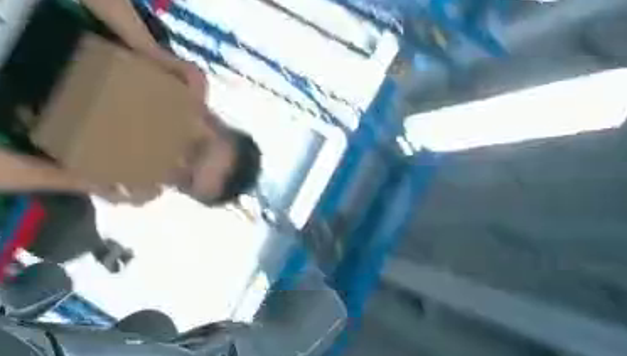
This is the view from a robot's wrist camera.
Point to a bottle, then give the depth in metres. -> I can't see the bottle here.
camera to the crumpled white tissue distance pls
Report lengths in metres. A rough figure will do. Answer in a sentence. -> This photo doesn't show any crumpled white tissue.
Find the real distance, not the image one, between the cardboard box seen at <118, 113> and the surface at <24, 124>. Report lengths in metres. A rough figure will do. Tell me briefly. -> About 0.3 meters, straight-line.
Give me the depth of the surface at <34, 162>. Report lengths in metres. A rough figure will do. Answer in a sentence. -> The depth is 1.2 meters.
